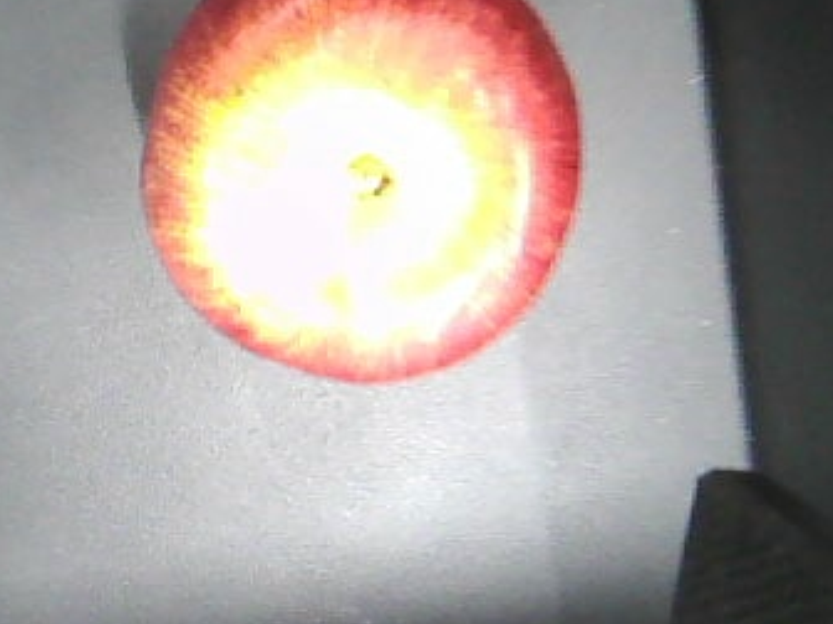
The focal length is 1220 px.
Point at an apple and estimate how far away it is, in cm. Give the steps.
Location: (360, 152)
Endpoints: (158, 86), (568, 222)
Apparent span = sqrt((568 - 158)**2 + (222 - 86)**2) = 432 px
Physical span ~ 6.8 cm
Distance from the camera = focal length * physical span / apparent span = 1220 * 6.8 / 432 = 19.2 cm
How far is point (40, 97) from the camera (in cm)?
26.1
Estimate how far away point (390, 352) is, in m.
0.197
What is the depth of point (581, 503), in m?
0.278
